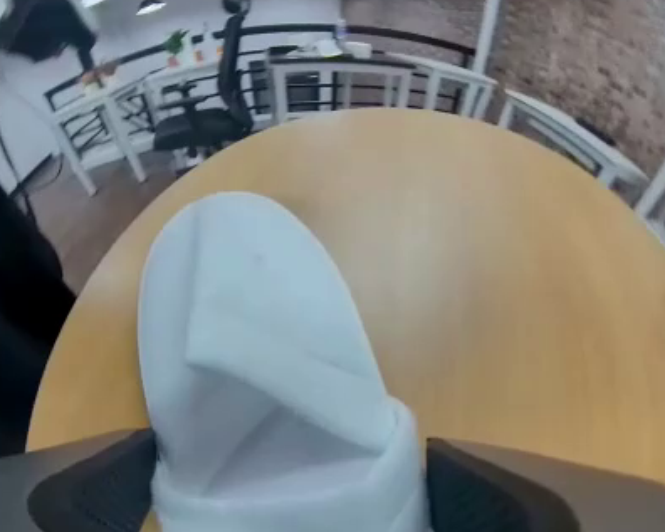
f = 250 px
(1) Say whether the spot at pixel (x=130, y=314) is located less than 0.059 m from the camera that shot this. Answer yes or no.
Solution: No.
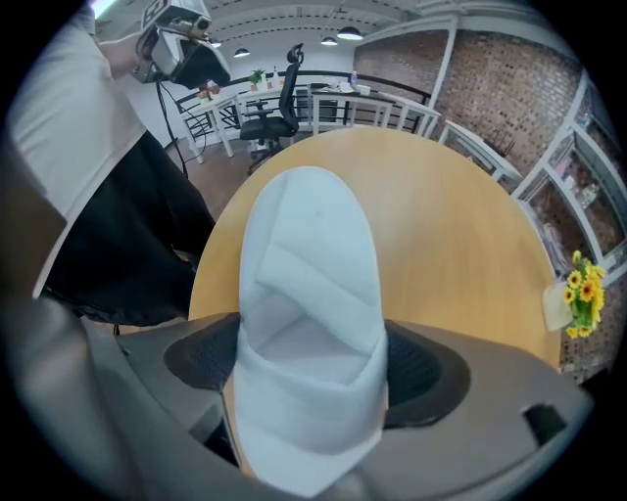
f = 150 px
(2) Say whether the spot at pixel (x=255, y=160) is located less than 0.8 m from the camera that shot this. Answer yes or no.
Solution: No.
